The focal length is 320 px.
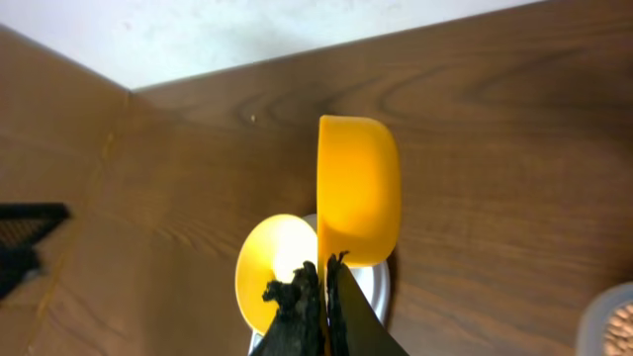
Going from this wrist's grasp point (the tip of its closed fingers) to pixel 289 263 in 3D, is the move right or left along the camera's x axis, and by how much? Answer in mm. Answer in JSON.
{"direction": "left", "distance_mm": 27}

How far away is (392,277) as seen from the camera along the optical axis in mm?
336

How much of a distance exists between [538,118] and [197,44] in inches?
21.66

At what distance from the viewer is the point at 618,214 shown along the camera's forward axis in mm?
251

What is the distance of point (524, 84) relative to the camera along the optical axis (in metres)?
0.32

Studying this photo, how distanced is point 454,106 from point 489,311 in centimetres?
21.1

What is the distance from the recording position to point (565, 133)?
0.945 feet

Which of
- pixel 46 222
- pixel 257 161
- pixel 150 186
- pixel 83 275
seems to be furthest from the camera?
pixel 83 275

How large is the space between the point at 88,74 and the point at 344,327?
3.328ft

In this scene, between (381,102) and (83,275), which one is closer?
(381,102)

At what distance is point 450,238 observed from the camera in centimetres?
31.5

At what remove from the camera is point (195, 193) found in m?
0.58

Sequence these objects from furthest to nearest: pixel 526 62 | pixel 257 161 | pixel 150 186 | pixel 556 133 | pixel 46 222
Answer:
pixel 150 186 > pixel 257 161 > pixel 526 62 > pixel 556 133 > pixel 46 222

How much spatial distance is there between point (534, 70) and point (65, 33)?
33.49 inches

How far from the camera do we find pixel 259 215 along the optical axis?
471mm

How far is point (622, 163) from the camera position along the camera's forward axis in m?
0.26

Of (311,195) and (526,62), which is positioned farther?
(311,195)

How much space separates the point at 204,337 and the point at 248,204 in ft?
0.66

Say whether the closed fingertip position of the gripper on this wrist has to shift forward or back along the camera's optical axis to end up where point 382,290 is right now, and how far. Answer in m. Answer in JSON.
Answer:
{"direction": "forward", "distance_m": 0.221}

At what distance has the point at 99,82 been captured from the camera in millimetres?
851

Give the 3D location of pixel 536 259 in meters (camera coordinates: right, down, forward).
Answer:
(0.190, 0.071, 0.271)

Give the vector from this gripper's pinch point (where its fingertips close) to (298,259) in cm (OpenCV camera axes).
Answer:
(-1.6, 5.6, 25.5)

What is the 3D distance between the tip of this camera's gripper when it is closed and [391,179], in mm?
44

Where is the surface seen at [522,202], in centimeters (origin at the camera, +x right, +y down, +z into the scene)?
(19.1, 2.4, 29.0)

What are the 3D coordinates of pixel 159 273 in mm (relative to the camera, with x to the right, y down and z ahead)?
(-272, 172, 565)

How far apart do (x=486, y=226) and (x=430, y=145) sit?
10.4cm
